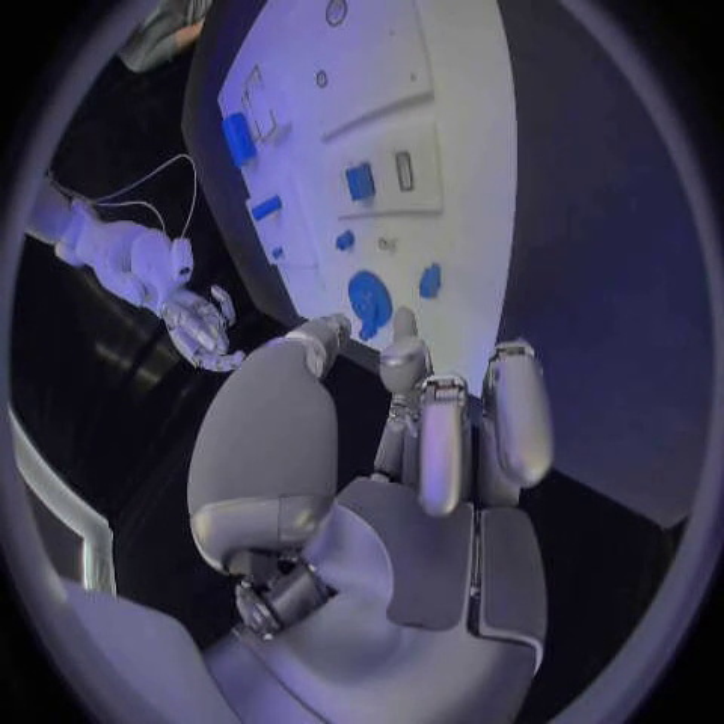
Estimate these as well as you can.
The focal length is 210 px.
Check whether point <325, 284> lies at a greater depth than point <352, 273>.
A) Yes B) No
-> A
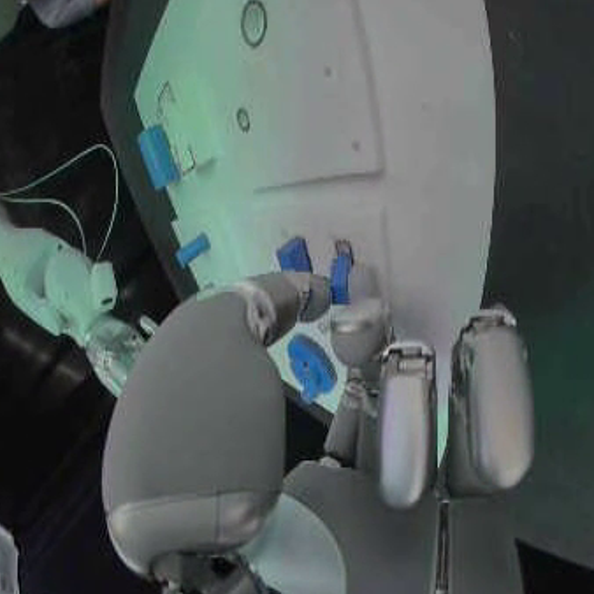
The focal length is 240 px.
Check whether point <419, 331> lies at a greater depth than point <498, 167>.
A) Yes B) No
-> A
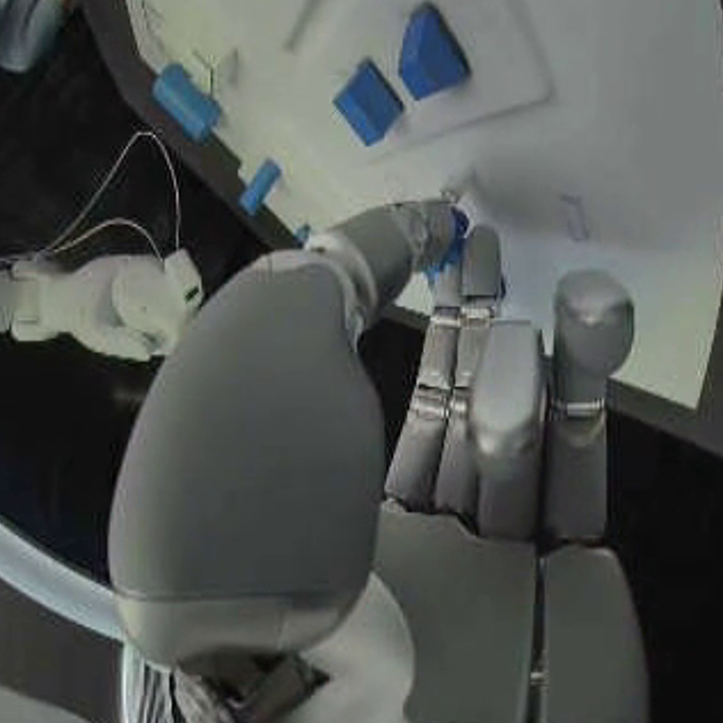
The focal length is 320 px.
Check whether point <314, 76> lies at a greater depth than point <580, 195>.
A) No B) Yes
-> B
